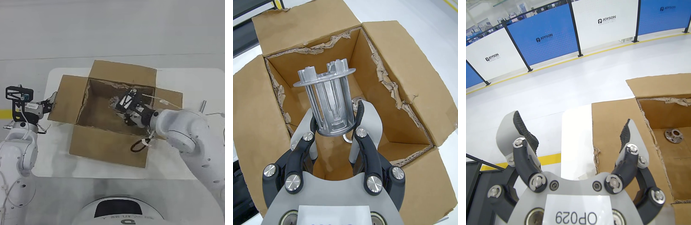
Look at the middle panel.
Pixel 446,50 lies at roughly 135 centimetres from the camera.
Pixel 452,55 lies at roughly 135 centimetres from the camera.
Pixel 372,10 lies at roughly 135 centimetres from the camera.
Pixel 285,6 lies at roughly 126 centimetres from the camera.
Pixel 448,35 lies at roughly 142 centimetres from the camera.
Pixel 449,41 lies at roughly 140 centimetres from the camera.
